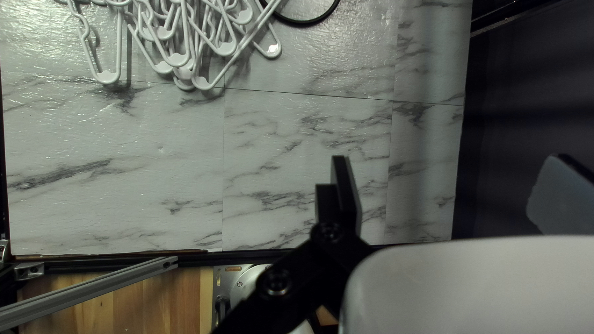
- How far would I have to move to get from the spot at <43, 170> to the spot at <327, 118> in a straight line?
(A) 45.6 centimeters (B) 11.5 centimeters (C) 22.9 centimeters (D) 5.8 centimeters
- (A) 45.6 centimeters
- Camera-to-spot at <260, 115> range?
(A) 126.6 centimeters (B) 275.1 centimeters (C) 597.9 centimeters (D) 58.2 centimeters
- (D) 58.2 centimeters
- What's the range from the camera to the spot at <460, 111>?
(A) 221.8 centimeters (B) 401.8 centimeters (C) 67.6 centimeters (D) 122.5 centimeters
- (C) 67.6 centimeters
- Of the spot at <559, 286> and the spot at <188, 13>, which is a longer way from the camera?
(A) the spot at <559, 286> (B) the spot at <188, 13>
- (B) the spot at <188, 13>
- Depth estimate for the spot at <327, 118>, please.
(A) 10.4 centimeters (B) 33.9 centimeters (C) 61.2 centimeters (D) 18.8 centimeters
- (C) 61.2 centimeters
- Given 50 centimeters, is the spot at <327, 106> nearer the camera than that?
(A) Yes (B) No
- (B) No
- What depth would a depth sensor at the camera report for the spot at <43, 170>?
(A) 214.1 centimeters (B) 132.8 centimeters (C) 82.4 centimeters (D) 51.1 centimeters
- (D) 51.1 centimeters
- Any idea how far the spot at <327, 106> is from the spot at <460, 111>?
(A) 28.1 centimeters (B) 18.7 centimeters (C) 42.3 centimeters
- (A) 28.1 centimeters
